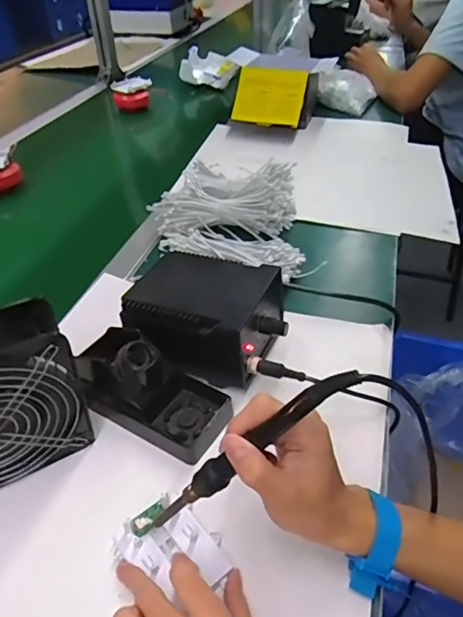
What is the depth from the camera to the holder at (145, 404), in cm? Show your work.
Edges: (84, 351), (212, 443)
Physical span parallel to the image plane ≈ 15.4 cm
Span in pixels = √((212 − 84)² + (443 − 351)²) = 158 px
Focal length ≈ 480 px
Distance from the camera = focal length × physical span / span in pixels = 480 × 15.4 / 158 = 46.8 cm
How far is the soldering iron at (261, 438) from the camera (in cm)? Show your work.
Edges: (146, 529), (348, 371)
Physical span parallel to the image plane ≈ 17.5 cm
Span in pixels = √((348 − 146)² + (529 − 371)²) = 256 px
Distance from the camera = focal length × physical span / span in pixels = 480 × 17.5 / 256 = 32.8 cm
